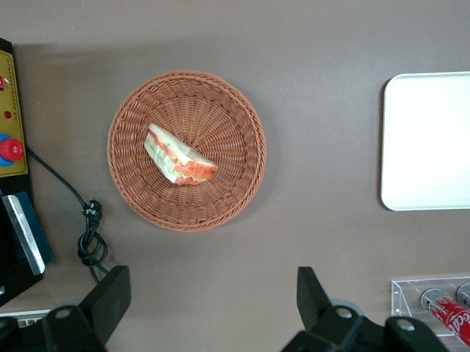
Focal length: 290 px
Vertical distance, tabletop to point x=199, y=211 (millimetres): 27
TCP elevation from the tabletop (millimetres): 417
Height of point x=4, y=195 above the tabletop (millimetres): 74
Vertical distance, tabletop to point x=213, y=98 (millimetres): 23
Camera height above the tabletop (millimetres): 572
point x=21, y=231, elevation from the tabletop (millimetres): 79
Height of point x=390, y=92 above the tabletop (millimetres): 0
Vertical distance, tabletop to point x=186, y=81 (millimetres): 48
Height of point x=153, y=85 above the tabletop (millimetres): 53
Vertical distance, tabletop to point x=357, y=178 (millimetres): 0
